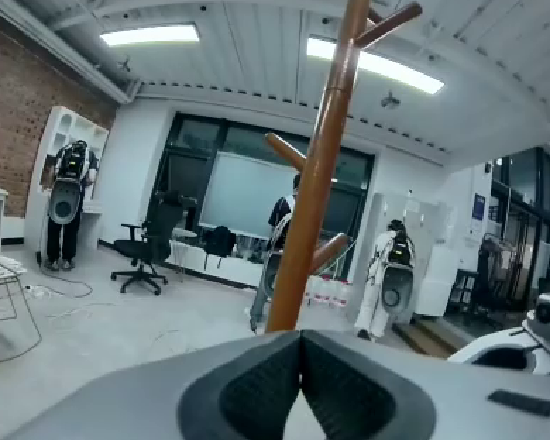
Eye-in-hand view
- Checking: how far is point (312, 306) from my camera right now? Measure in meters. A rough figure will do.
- approximately 2.6 m
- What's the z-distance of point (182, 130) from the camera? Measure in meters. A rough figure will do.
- approximately 3.3 m
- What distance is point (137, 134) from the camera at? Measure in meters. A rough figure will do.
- approximately 3.0 m
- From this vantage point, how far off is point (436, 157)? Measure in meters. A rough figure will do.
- approximately 2.7 m
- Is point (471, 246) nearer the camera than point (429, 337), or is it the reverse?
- point (429, 337)
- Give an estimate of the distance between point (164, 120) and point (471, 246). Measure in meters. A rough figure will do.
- approximately 5.4 m
